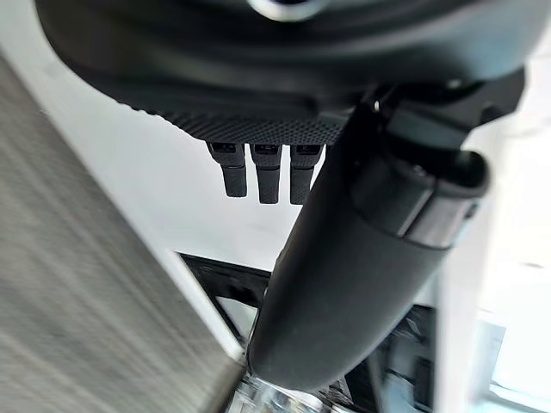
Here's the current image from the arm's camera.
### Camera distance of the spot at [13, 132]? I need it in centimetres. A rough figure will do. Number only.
51

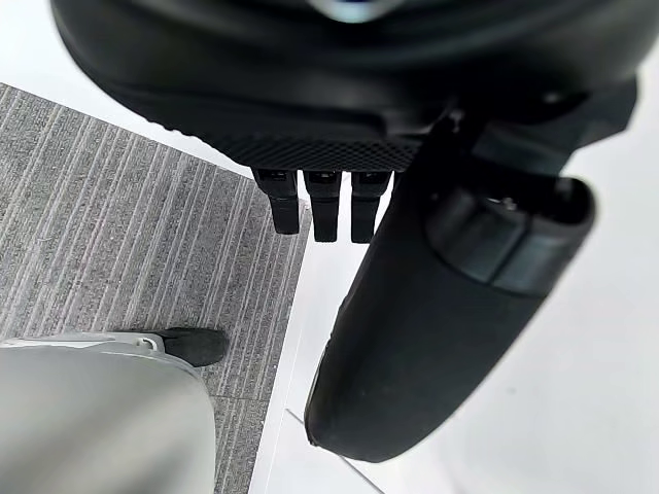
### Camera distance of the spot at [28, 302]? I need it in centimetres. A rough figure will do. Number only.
48

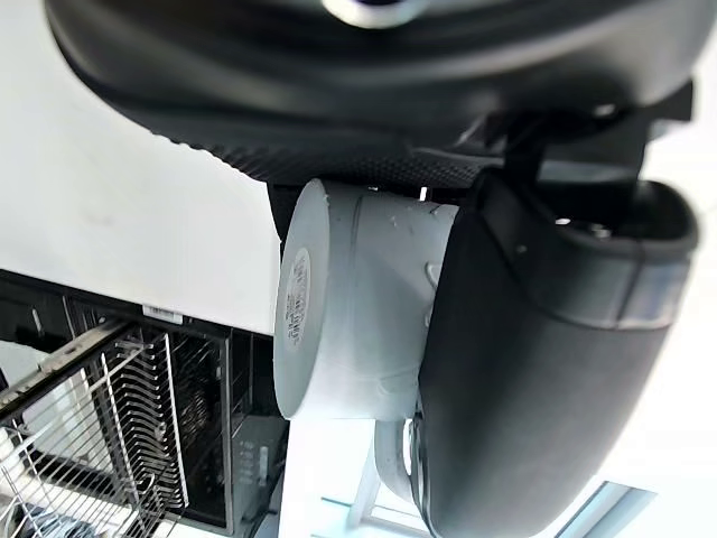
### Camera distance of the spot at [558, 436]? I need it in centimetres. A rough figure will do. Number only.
5

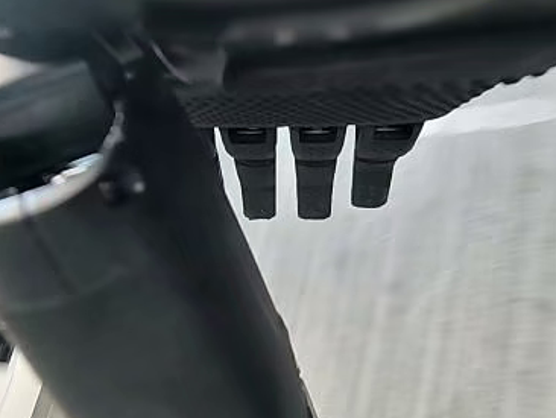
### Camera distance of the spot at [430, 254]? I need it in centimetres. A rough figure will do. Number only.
77

